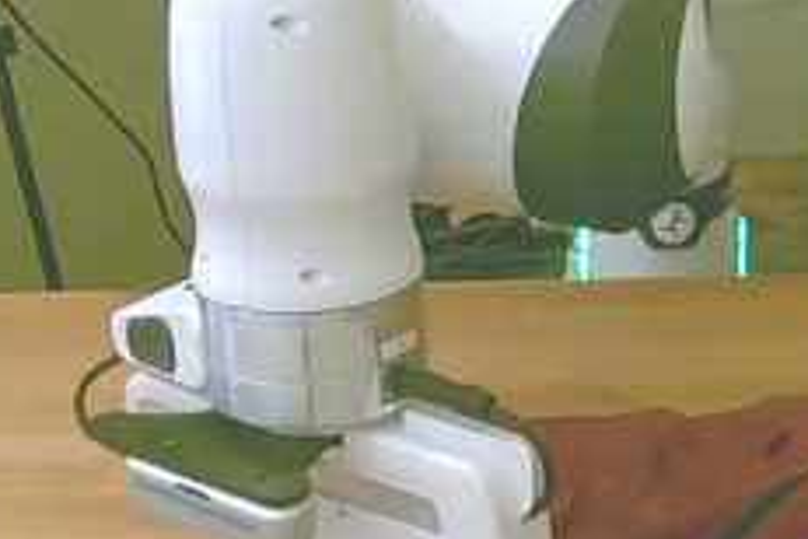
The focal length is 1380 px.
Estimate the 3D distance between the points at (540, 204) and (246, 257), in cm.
11.7
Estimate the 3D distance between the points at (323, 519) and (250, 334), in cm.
9.1
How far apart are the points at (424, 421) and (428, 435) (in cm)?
0.9
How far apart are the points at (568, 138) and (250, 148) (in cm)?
11.6
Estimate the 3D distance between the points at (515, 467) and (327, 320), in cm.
8.4
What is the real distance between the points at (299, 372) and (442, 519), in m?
0.07
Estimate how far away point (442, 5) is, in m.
0.52
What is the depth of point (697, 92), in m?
0.51
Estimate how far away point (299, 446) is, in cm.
52.1
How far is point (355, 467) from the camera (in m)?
0.52
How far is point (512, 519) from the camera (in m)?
0.50
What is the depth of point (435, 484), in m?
0.50
